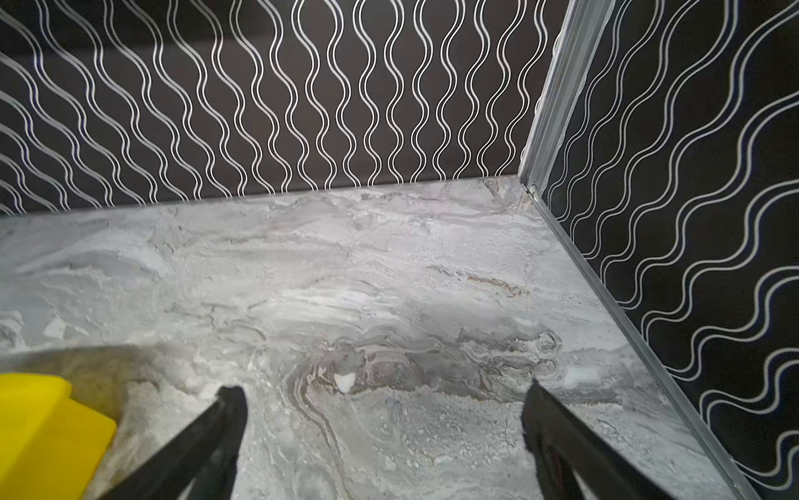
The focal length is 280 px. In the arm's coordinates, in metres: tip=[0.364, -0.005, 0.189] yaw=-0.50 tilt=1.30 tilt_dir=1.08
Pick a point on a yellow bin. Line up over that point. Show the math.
Yellow bin: at (65, 431)
Going straight down, the gripper lands: below the image
Gap right in the image ≈ -0.253 m
Gap up in the image ≈ 0.030 m
Image right, in the arm's axes = (cos(yaw), sin(yaw)) = (cos(-0.50), sin(-0.50)) = (0.878, -0.479)
Image up, in the arm's axes = (-sin(yaw), cos(yaw)) = (0.479, 0.878)
Move = gap right × image right + gap up × image up = -0.253 × (0.878, -0.479) + 0.030 × (0.479, 0.878) = (-0.208, 0.148) m
New position = tip + move = (0.364, -0.005) + (-0.208, 0.148) = (0.156, 0.143) m
Length of the move = √((-0.208)² + 0.148²) = 0.255 m
Lined up to begin with (within 0.02 m)? 0.255 ≥ 0.02, so no
